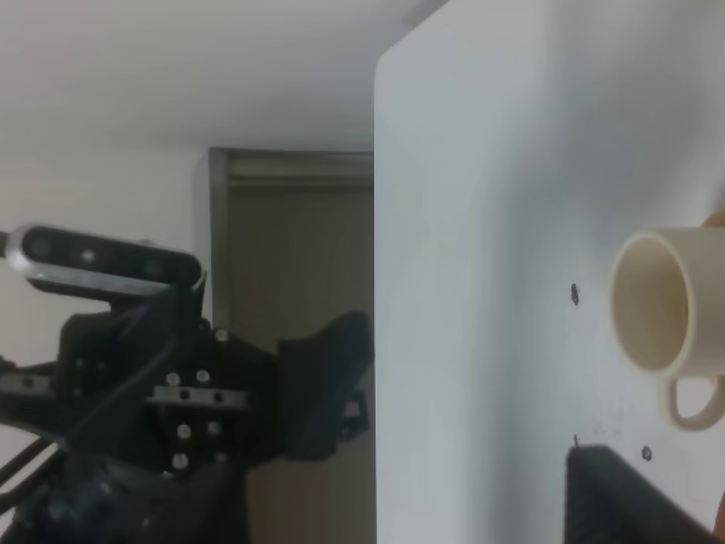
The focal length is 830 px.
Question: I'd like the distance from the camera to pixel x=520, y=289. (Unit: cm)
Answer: 51 centimeters or so.

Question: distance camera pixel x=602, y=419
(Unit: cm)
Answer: Somewhere near 42 centimeters.

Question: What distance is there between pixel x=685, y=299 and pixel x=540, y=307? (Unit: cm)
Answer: My estimate is 17 centimeters.

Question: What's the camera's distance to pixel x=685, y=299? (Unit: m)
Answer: Depth: 0.32 meters.

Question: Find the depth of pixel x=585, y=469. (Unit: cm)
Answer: Around 11 centimeters.

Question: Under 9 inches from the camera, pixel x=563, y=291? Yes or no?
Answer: no

